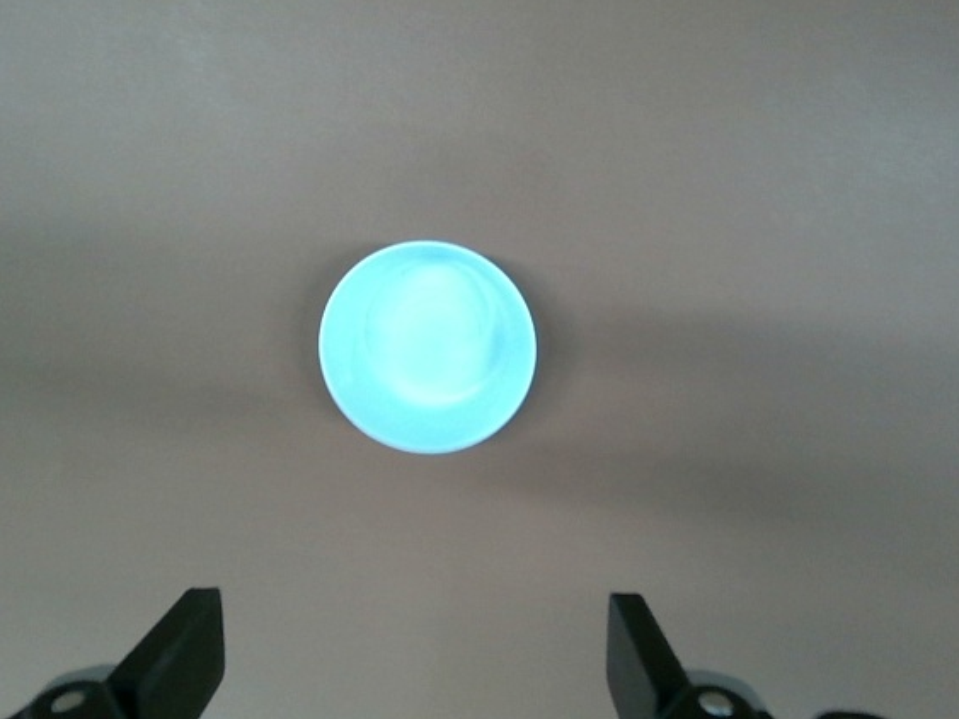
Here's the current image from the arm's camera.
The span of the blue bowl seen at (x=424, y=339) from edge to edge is 122 millimetres.
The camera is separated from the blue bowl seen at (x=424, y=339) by 399 millimetres.
